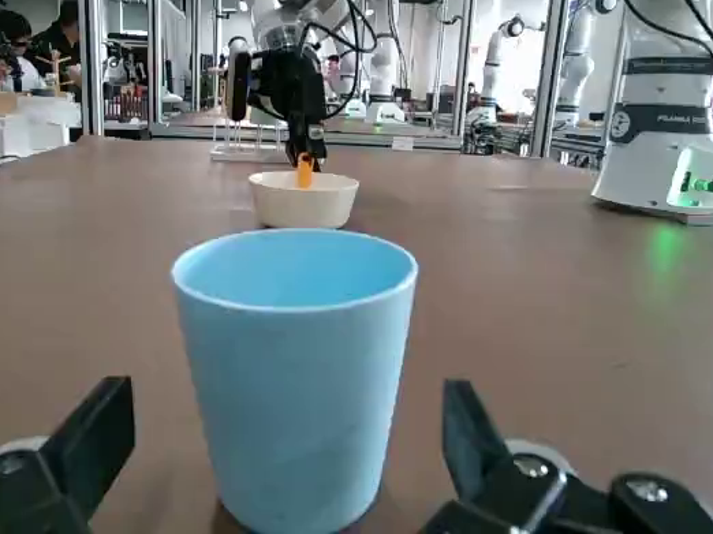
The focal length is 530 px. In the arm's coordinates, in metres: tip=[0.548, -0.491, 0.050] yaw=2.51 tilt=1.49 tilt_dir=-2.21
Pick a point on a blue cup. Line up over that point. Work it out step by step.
Blue cup: pixel (297, 383)
Spot straight below the gripper: (289, 462)
Offset right in the picture ≈ 0.001 m
Offset up in the picture ≈ -0.009 m (measured parallel to the ground, though from here the point appears above the landing spot)
Picture right, in the arm's axes = (cos(yaw), sin(yaw)) = (cos(2.51), sin(2.51)) = (-0.807, 0.590)
Picture up, in the arm's axes = (-sin(yaw), cos(yaw)) = (-0.590, -0.807)
Move = offset right · picture right + offset up · picture up = 0.001 · (-0.807, 0.590) + (-0.009) · (-0.590, -0.807) = (0.005, 0.008) m
Target = tip + move = (0.548, -0.491) + (0.005, 0.008) = (0.553, -0.483) m
Distance to move = √(0.005² + 0.008²) = 0.009 m
Lined up to begin with (within 0.02 m)? 0.009 < 0.02, so yes
